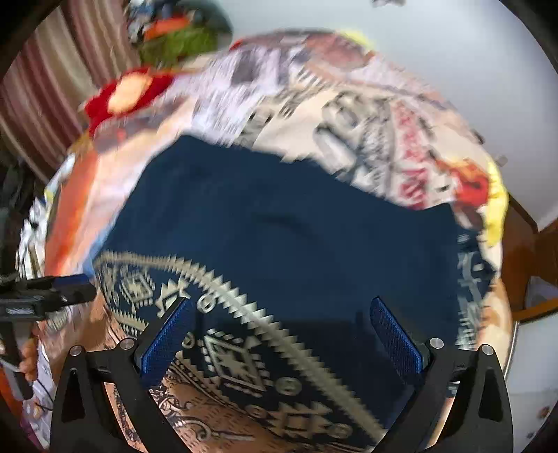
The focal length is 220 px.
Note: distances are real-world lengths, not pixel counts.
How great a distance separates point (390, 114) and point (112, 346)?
453 millimetres

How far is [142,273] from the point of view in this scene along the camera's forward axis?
15.5cm

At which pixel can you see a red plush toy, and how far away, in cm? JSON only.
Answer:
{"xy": [122, 94], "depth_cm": 36.5}

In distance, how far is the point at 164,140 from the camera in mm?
315

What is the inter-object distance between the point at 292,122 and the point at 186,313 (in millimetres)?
259

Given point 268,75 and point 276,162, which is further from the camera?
point 268,75

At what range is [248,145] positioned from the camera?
0.28 meters

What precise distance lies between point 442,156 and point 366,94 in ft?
0.55

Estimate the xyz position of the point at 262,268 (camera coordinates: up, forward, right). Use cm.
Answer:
(-2.4, 15.2, -1.3)

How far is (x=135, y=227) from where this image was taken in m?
0.19

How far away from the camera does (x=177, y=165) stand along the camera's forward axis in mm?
232

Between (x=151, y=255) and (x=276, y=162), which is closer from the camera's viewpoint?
(x=151, y=255)

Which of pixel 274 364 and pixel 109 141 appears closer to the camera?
pixel 274 364

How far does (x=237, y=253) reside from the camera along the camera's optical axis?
16.3 centimetres

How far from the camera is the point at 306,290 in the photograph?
139 millimetres

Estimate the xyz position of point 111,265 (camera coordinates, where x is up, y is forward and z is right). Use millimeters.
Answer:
(-31, 167, -173)

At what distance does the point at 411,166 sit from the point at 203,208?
0.811 ft

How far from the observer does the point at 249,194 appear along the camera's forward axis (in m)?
0.21
